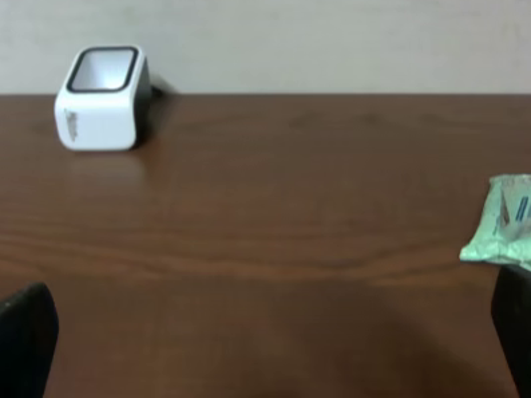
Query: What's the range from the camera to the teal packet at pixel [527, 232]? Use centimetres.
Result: ~31.7cm.
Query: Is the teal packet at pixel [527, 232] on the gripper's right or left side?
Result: Right.
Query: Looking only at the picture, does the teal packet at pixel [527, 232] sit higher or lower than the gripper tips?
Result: Higher.
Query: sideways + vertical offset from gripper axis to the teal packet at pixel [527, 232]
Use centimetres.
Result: 19.3cm to the right and 11.2cm down.
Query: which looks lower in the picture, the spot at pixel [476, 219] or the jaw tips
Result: The jaw tips.
